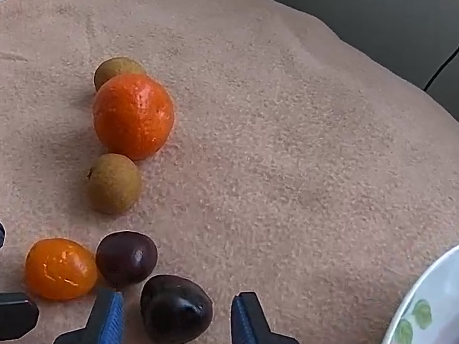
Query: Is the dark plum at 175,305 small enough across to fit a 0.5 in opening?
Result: no
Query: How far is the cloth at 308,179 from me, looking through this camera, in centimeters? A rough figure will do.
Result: approximately 19 cm
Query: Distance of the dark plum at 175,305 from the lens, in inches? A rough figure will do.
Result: approximately 5 in
